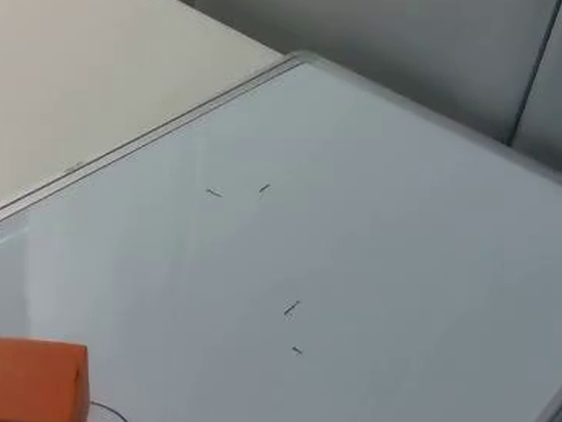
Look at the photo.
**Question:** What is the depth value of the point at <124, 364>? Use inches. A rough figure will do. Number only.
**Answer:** 22

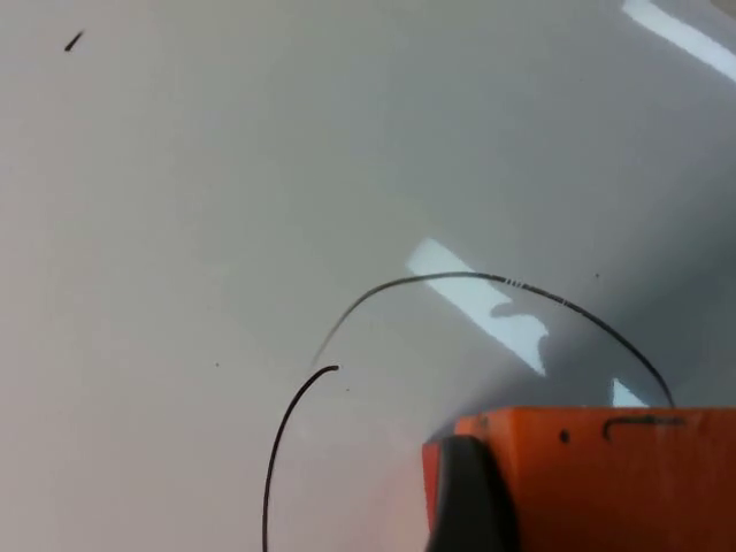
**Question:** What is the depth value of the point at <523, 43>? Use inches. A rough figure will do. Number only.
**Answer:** 9

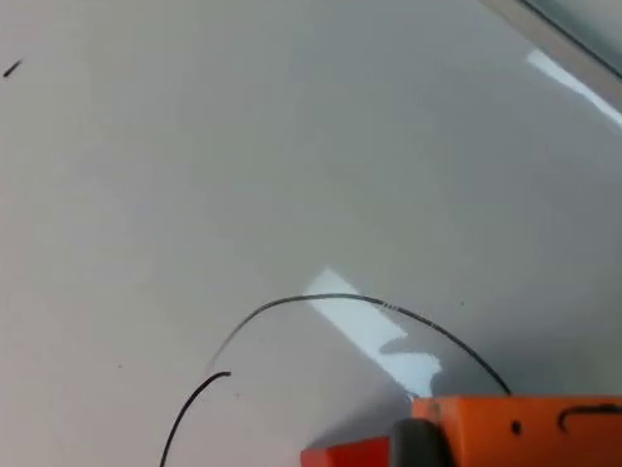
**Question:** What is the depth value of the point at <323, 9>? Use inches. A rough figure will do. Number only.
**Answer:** 12

